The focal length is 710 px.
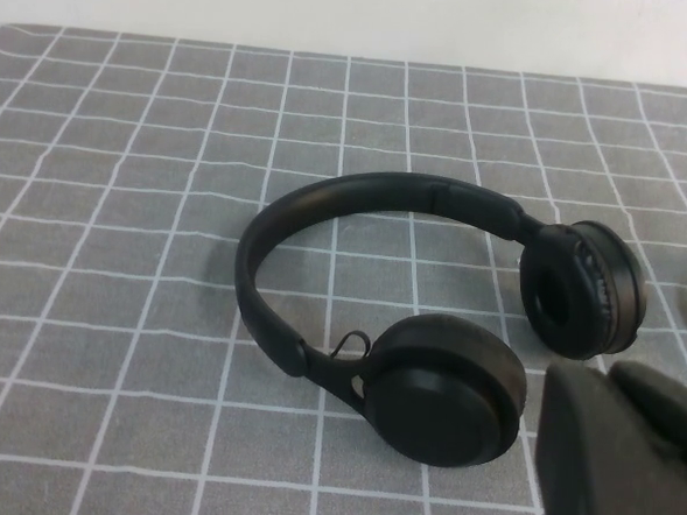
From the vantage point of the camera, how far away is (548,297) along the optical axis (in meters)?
0.378

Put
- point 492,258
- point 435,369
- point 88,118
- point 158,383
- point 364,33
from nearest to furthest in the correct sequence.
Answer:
point 435,369, point 158,383, point 492,258, point 88,118, point 364,33

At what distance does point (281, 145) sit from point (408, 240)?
136 millimetres

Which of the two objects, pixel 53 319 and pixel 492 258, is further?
pixel 492 258

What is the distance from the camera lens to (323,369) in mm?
324

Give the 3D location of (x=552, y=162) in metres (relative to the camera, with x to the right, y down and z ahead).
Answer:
(0.158, -0.072, 0.541)

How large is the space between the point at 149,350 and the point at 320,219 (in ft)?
0.464

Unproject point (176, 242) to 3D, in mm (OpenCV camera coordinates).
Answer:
(-100, -9, 426)

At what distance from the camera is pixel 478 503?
1.031 ft

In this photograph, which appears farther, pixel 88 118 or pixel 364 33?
pixel 364 33

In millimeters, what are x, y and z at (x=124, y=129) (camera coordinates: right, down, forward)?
(-160, -93, 519)

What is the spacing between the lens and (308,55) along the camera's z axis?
25.10 inches

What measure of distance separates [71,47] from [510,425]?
49.9 cm

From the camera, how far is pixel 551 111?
601 mm

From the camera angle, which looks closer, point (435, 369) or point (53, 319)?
point (435, 369)

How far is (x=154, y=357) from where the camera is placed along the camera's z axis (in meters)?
0.358

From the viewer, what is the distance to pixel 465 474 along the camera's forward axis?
32.4cm

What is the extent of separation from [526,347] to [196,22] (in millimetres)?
412

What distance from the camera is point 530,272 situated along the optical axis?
389mm

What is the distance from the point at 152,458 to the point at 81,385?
56 mm

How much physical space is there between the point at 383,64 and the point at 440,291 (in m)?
0.296

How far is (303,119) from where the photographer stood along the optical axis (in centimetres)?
55.5

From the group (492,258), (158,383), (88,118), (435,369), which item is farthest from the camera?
(88,118)
